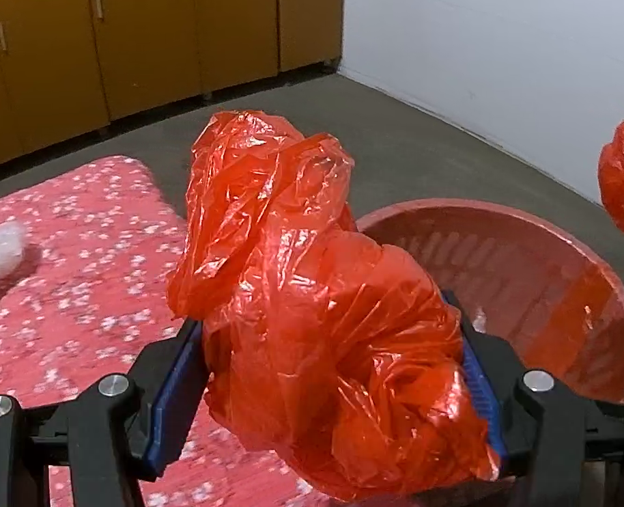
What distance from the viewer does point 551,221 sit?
1.16 metres

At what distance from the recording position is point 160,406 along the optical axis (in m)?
0.07

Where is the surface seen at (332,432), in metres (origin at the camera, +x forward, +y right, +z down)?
(0.092, 0.004, 0.042)

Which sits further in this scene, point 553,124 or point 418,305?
point 553,124

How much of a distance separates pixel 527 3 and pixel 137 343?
56.81 inches

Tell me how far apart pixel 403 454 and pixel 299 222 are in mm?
59

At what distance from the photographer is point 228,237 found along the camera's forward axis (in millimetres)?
104

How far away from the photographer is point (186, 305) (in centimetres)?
10.5

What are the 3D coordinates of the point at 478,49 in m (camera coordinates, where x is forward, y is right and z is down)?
(1.327, 0.615, -0.734)

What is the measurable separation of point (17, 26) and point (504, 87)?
5.843 ft

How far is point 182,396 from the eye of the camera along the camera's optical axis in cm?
8.5

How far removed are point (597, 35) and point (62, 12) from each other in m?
1.80

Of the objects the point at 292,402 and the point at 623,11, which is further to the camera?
the point at 623,11

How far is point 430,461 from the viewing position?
0.08m

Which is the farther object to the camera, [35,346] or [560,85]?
[560,85]

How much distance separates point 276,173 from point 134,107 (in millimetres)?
1694

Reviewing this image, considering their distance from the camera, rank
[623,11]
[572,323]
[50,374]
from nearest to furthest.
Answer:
[50,374], [572,323], [623,11]

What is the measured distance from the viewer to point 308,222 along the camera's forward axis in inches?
3.95

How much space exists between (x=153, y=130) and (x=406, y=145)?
1.01 m

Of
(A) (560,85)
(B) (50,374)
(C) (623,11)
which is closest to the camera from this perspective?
(B) (50,374)

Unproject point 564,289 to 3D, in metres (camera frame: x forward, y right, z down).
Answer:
(0.360, 0.245, 0.043)

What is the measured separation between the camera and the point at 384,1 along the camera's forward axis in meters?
1.57

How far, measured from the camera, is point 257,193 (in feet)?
0.35
